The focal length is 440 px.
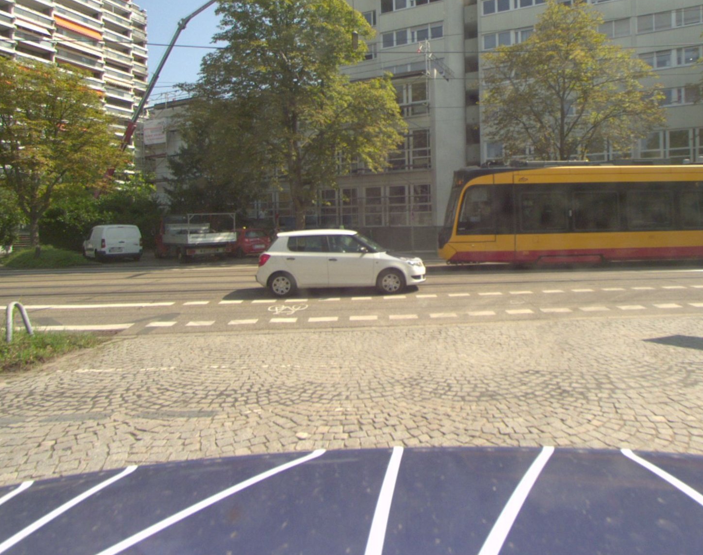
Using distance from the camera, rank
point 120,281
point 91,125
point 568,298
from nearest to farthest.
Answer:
point 568,298
point 120,281
point 91,125

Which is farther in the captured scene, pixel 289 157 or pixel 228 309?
pixel 289 157

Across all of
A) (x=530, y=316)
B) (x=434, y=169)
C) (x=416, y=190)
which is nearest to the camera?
(x=530, y=316)

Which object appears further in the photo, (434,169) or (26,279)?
(434,169)

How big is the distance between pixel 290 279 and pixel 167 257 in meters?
15.1

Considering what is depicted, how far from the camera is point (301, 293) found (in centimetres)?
1030

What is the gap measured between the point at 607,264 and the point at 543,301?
5.61 meters

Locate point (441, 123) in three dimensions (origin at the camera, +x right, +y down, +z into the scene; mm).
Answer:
(6201, -10604, 29005)

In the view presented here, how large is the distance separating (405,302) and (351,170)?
683 inches

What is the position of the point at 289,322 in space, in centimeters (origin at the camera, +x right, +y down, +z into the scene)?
(-111, 80, 859)

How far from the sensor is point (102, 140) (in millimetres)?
22859

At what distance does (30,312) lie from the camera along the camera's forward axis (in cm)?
1051

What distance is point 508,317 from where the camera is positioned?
8.27m

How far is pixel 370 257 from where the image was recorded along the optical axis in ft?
33.0

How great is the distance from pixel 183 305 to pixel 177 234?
1190 cm

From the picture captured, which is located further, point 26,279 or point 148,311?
point 26,279

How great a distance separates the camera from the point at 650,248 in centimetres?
1312

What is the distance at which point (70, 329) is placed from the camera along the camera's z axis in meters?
8.89

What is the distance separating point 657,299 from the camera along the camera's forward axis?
892 cm

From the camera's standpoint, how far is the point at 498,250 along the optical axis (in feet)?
44.8

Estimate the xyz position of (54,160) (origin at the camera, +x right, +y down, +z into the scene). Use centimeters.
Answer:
(-1527, -623, 2433)

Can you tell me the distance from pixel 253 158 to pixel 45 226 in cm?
1386

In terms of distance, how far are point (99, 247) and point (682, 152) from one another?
39.6 meters
